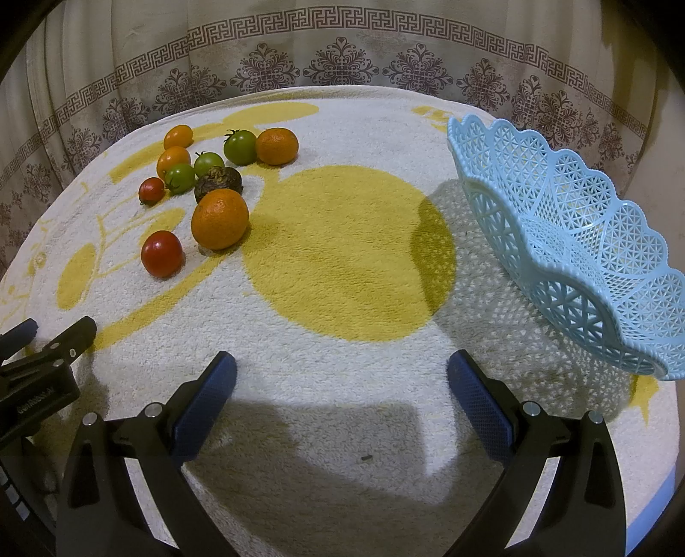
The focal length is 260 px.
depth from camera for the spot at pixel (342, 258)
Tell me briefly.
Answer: Maybe 15.0 cm.
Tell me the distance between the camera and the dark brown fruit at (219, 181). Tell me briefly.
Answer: 17.3 cm or so.
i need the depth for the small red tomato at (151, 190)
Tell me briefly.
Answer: Looks like 18.7 cm.
